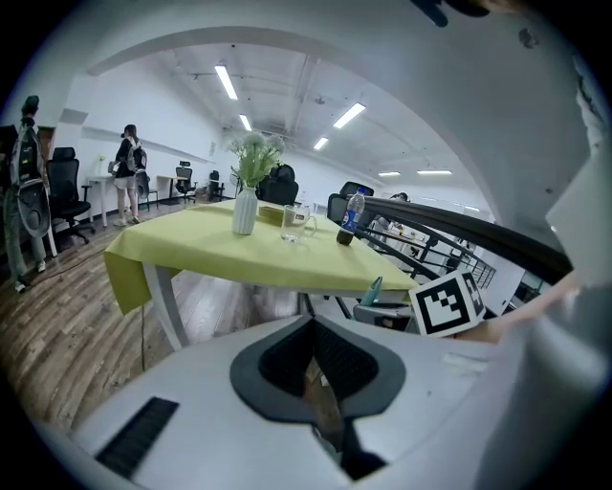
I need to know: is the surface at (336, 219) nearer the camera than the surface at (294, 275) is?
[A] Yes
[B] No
B
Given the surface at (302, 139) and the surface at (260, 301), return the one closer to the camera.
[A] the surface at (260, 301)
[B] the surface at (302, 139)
A
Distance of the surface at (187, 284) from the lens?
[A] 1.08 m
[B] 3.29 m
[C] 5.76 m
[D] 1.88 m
A
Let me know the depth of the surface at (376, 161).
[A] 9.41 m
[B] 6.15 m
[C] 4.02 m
B
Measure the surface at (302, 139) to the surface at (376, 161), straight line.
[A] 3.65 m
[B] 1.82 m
A
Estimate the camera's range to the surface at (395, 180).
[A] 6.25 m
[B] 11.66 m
A
